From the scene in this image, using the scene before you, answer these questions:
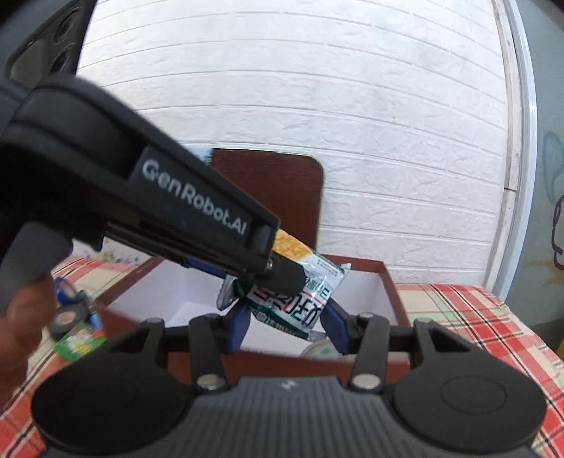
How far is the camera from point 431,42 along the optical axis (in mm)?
390

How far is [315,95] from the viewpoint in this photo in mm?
435

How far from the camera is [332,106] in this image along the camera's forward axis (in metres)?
0.441

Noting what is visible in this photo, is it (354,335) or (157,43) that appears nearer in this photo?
(354,335)

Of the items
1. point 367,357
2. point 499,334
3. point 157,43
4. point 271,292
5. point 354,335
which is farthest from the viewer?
point 157,43

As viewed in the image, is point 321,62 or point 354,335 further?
point 321,62

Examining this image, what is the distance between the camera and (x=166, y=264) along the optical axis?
0.333 m

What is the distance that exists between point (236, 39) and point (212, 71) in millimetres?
84

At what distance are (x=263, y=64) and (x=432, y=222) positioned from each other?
47.3cm

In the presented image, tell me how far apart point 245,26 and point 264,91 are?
0.159 m

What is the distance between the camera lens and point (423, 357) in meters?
0.064

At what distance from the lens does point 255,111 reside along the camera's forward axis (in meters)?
0.443

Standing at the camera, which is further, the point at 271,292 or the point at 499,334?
the point at 499,334

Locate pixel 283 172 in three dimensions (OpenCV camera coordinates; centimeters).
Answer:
(-1.0, -11.7, 45.7)

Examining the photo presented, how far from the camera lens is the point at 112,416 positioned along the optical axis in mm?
35

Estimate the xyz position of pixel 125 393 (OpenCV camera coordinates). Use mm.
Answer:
(-37, 35, 43)

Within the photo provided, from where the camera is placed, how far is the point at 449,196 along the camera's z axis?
48.7 cm

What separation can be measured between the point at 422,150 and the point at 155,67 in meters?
0.582

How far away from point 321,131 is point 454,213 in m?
0.343

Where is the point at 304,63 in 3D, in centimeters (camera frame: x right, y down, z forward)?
(2.9, -33.3, 41.6)

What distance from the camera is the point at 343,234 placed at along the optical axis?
509mm

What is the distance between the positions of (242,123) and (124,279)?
339mm

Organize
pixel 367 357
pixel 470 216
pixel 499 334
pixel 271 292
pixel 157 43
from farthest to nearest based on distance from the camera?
pixel 470 216
pixel 157 43
pixel 499 334
pixel 271 292
pixel 367 357
